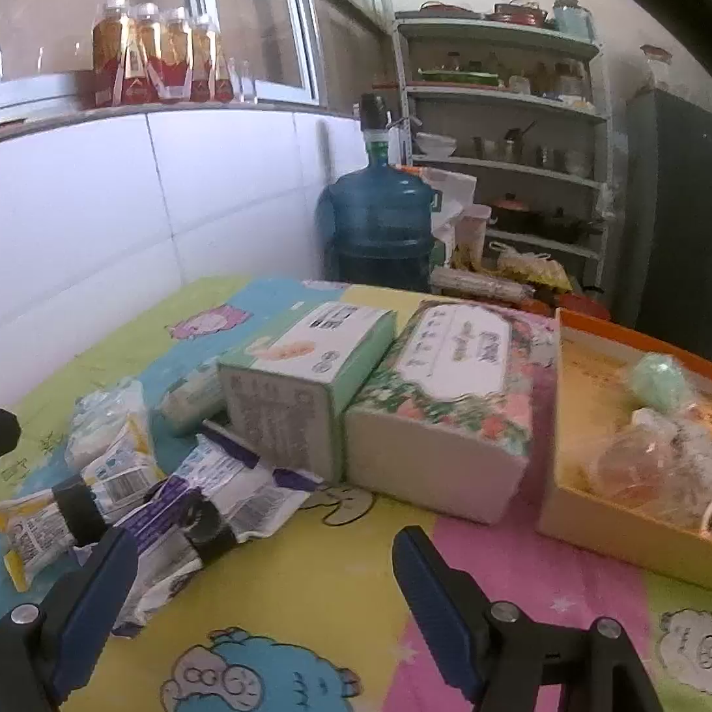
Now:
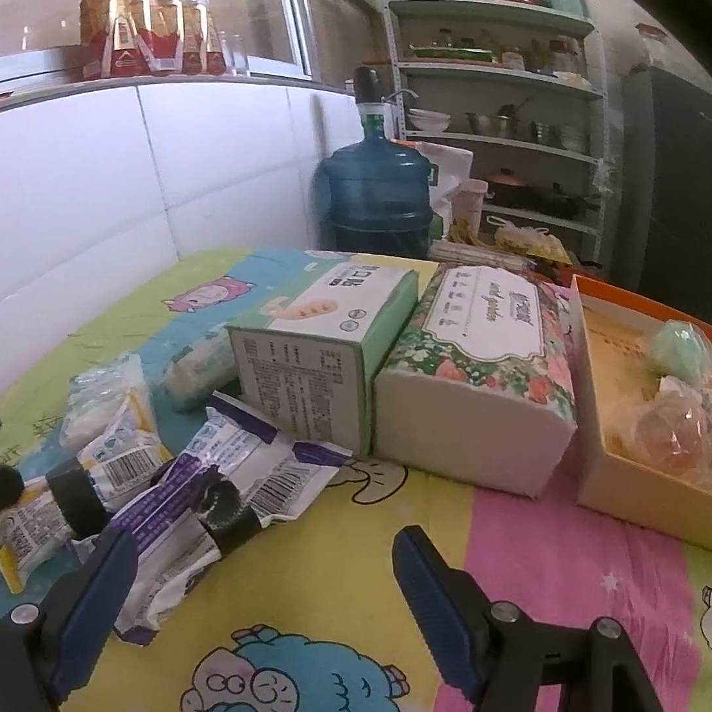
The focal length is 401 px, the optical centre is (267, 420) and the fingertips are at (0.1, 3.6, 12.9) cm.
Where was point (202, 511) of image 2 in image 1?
[187, 527]
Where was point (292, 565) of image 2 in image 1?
[265, 577]
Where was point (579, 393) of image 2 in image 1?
[546, 427]
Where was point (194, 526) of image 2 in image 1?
[180, 538]
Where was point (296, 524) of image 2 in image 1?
[269, 540]
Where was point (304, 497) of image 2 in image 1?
[278, 517]
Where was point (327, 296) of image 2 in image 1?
[306, 337]
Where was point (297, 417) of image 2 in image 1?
[277, 445]
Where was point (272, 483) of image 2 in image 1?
[252, 503]
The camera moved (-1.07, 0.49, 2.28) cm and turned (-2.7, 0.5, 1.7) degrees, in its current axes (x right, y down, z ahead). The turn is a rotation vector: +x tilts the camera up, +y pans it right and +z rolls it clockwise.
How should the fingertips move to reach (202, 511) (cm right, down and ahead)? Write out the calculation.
In image 1: (187, 527)
Lens distortion: too large to triangulate
Estimated depth ≈ 14.2 cm
Right of the camera = (x − centre x) × depth / focal length = (202 − 267) × 14.2 / 401 = -2.3 cm
Down from the camera = (y − centre y) × depth / focal length = (511 − 420) × 14.2 / 401 = 3.2 cm
From the fingertips = (right, down, depth) − fingertips = (-2.3, 3.2, 14.2) − (0.1, 3.6, 12.9) = (-2.4, -0.4, 1.3) cm
Between the fingers? maybe
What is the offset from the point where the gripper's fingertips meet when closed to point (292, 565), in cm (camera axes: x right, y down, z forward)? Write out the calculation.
In image 1: (265, 577)
Lens distortion: small
Without the rotation = (265, 577) rotated by (2.7, -0.5, -1.7) degrees = (266, 556)
Disparity in x = 266 − 292 = -26 px
Pixels from centre = 266 − 267 = -1 px
Depth = (focal length × move right − pixels from centre × move ahead) / disparity = (401 × (-1.07) − (-1) × 2.28) / (-26) = (-429.07 − (-2.28)) / (-26) = -426.79 / (-26) = 16.4 cm
Right of the camera ≈ 1.1 cm
Down from the camera ≈ 6.2 cm
From the fingertips = (right, down, depth) − fingertips = (1.1, 6.2, 16.4) − (0.1, 3.6, 12.9) = (1.0, 2.6, 3.5) cm
Between the fingers? no
